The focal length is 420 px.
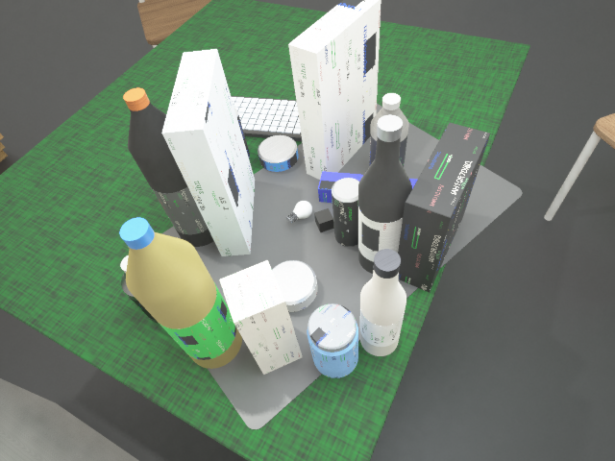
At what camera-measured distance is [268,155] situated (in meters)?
0.883

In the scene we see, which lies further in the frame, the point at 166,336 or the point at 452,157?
the point at 166,336

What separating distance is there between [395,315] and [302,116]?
1.334ft

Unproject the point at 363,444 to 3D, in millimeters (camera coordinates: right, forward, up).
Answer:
(77, 578, -294)

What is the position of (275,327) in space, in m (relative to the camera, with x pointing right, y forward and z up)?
(-0.042, 0.542, -0.126)

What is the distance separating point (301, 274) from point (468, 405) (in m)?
0.876

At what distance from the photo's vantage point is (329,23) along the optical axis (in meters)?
0.679

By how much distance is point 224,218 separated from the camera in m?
0.692

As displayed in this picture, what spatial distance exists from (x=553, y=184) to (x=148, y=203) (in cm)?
159.1

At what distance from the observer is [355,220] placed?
70.4cm

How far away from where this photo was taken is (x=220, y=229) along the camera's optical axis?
715 mm

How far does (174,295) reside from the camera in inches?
18.68

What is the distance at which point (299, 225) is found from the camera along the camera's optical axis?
31.89 inches

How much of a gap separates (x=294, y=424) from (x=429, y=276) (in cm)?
30.1

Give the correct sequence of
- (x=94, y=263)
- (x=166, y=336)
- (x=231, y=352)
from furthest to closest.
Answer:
1. (x=94, y=263)
2. (x=166, y=336)
3. (x=231, y=352)

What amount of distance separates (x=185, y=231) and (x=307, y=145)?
282 mm

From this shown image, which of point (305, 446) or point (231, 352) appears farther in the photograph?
point (231, 352)

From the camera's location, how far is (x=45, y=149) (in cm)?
102.6

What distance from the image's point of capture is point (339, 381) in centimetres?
63.1

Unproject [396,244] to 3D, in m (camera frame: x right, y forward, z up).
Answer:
(0.140, 0.661, -0.022)

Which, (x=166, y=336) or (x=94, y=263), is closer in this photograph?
(x=166, y=336)

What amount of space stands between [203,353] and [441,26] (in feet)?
8.346

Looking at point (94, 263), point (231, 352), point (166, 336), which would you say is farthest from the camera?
point (94, 263)
